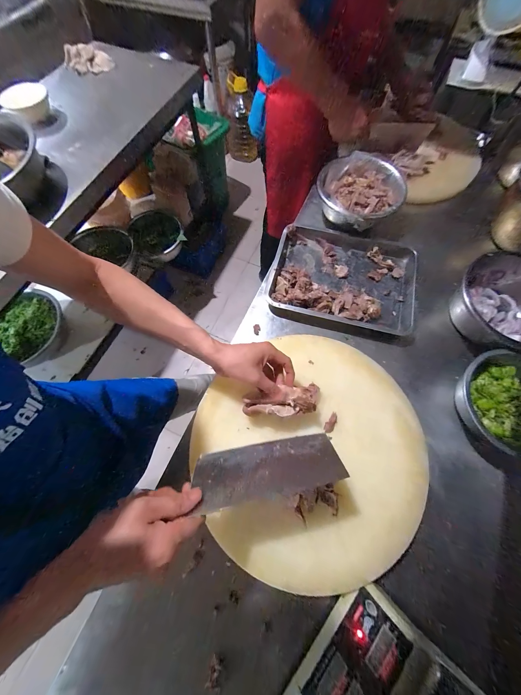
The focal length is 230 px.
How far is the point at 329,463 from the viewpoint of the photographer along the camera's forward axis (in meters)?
0.330

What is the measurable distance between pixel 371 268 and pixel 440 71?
50.29 inches

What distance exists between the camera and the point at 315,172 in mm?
879

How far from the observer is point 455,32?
3.197ft

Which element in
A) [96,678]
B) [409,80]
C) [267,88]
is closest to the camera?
[96,678]

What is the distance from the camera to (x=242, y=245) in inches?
69.28

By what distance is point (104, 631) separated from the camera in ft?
1.470

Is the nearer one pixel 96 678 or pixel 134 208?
pixel 96 678

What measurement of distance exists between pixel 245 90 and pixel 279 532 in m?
2.410

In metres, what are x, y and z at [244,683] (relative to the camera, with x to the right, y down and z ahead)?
(-0.027, 0.578, 0.397)

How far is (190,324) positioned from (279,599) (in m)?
0.555

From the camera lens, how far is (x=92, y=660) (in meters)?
0.435

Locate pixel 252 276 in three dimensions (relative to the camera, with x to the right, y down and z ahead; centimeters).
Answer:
(-6.1, -54.6, 176.8)

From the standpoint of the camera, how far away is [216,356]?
1.293 ft

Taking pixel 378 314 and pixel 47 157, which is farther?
pixel 47 157

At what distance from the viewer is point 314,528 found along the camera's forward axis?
412mm

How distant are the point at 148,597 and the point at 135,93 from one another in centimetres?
165.0

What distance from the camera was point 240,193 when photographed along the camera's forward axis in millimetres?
1849

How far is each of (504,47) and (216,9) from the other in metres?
1.589

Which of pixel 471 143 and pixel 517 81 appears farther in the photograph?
pixel 517 81

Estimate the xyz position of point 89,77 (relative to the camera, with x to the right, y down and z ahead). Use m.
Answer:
(-0.685, -1.083, 0.926)

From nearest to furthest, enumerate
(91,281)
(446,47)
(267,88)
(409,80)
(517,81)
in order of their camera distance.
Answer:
(91,281)
(267,88)
(517,81)
(446,47)
(409,80)

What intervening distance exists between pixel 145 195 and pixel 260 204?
953 millimetres
